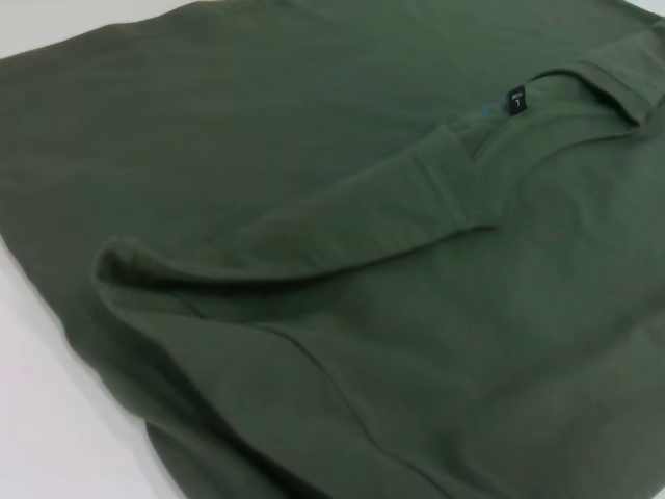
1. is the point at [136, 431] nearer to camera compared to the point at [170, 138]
yes
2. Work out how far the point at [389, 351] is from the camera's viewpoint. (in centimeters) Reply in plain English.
The distance from the camera to the point at [389, 351] comes out to 26.6 centimeters.
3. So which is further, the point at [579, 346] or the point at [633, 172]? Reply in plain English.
Between the point at [579, 346] and the point at [633, 172], the one lying at greater depth is the point at [633, 172].
